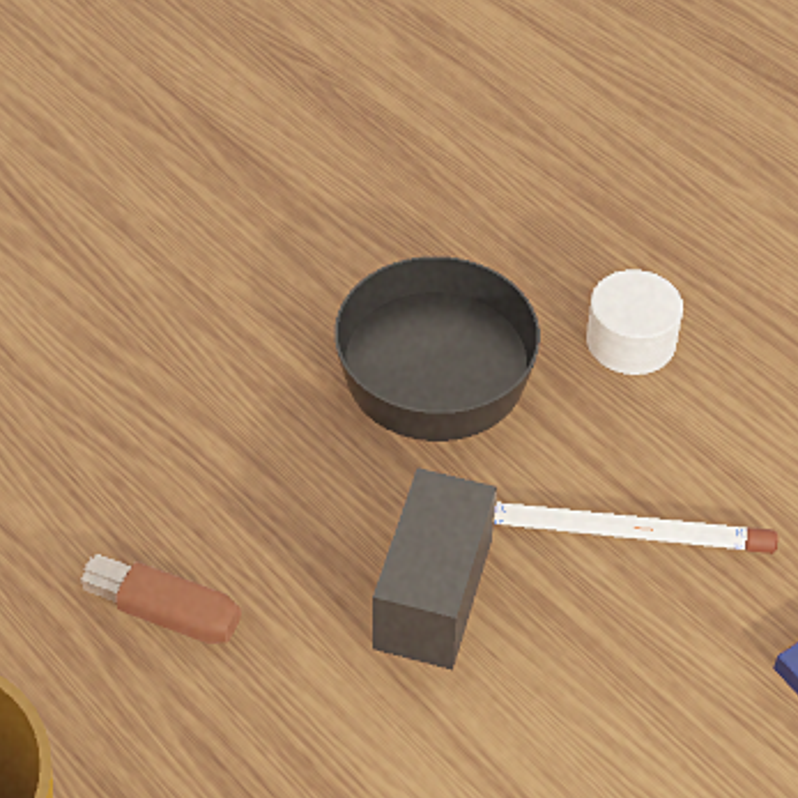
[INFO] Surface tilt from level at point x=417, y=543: 0°
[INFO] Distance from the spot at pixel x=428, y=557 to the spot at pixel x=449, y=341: 0.12 meters
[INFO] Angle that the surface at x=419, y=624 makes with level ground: 90°
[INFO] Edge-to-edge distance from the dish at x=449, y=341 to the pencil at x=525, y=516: 0.03 meters
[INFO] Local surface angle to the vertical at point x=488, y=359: 90°
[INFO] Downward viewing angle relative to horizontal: 52°
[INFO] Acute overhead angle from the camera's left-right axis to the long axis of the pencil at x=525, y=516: 7°
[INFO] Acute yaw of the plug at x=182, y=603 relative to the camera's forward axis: 69°
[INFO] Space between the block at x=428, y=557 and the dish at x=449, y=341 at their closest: 0.03 meters
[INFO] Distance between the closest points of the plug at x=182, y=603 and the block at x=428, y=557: 0.05 meters
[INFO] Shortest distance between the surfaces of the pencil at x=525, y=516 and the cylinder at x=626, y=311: 0.07 meters
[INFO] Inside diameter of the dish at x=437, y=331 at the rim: 0.08 meters
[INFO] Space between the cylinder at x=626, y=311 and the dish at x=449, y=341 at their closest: 0.02 meters
